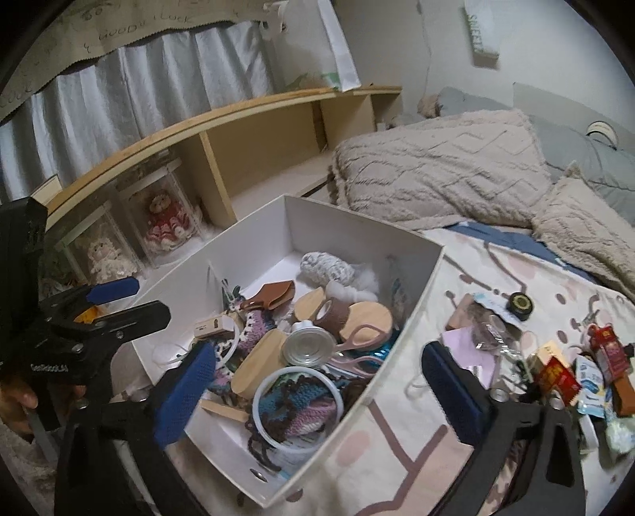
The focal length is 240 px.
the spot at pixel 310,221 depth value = 0.381 meters
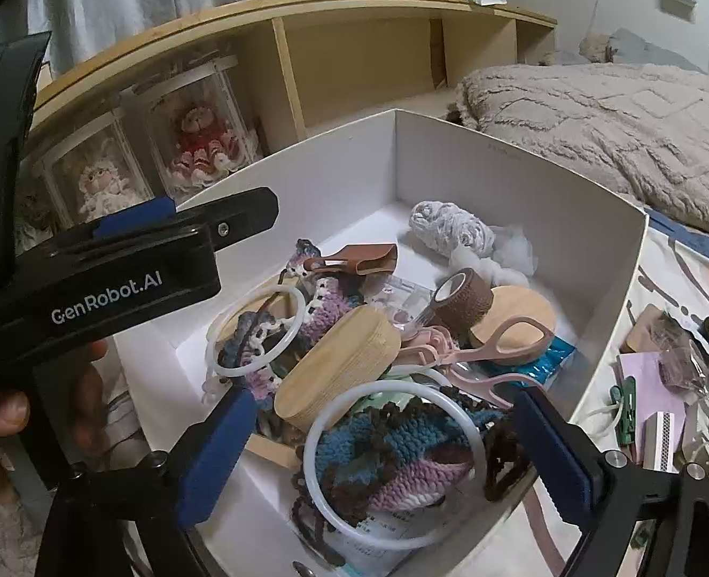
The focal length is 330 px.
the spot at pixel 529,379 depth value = 0.193 meters
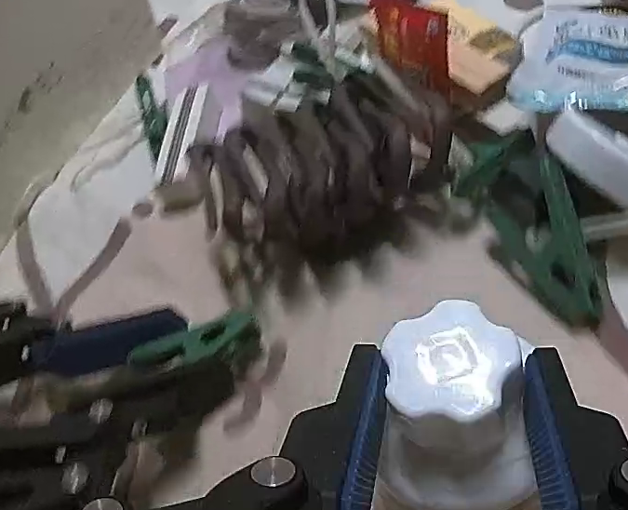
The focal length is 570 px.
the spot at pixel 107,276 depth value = 0.255 meters
